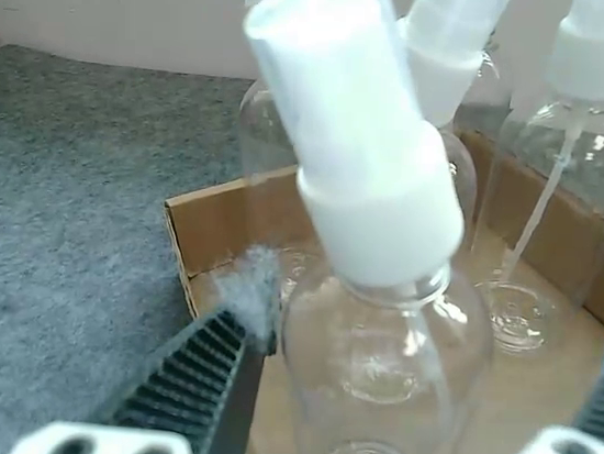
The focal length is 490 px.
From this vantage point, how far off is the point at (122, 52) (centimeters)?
41.6

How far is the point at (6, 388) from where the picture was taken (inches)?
7.3

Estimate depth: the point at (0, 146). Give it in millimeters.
321

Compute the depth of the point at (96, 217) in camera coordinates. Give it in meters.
0.263

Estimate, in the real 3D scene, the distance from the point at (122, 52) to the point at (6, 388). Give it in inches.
12.3

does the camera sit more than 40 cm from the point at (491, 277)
No.

